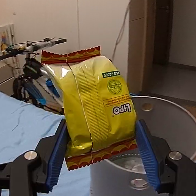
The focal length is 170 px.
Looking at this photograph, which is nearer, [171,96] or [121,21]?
[121,21]

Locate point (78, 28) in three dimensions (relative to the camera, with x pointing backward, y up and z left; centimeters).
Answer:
(-121.7, 52.9, 15.1)

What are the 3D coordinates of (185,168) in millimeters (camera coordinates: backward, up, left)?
(-65, -33, -39)

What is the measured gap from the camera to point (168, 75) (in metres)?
2.42

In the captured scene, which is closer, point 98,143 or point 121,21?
point 98,143

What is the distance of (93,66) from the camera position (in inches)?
4.56

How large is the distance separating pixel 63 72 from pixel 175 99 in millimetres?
1972

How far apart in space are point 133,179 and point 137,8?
126.0 cm

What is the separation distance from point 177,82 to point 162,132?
205.7 cm

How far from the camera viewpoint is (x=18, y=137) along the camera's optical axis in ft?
2.22

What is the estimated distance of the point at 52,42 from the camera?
1137mm

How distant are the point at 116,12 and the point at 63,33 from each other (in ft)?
1.60

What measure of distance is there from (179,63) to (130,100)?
295.9 cm

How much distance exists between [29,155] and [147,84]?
6.255 ft

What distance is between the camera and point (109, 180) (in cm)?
26.9

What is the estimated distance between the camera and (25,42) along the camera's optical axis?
154.2 cm

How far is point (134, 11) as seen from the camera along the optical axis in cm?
111.3

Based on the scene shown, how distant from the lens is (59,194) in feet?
1.51

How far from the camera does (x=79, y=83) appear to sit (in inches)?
4.32

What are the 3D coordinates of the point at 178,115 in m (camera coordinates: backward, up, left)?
(-0.362, -0.044, -0.185)

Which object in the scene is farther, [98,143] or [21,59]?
[21,59]

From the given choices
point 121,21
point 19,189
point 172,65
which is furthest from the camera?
point 172,65

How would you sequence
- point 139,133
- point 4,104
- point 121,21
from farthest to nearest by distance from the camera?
point 121,21, point 4,104, point 139,133
